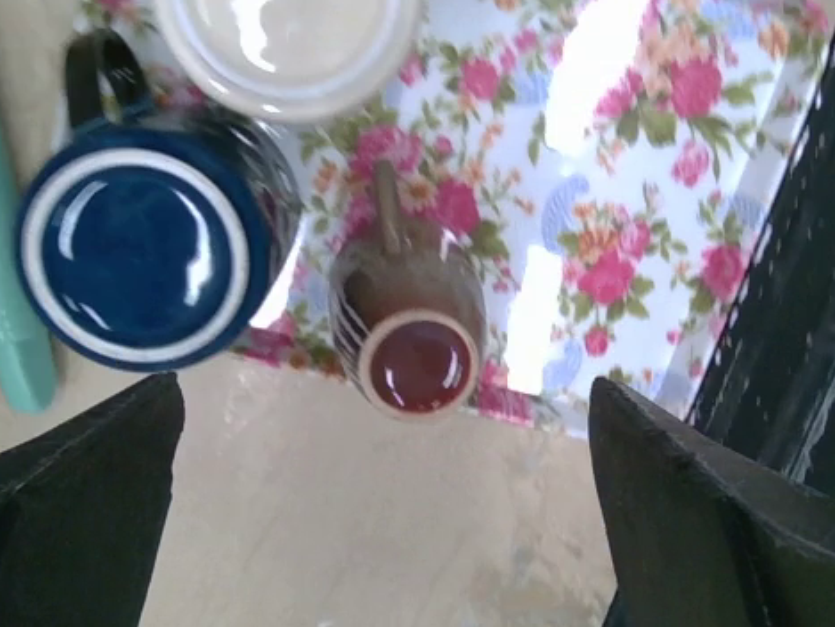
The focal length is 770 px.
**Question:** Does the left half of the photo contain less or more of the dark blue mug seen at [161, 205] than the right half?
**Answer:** more

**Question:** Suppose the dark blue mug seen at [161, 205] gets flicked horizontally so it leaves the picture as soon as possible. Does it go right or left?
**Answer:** left

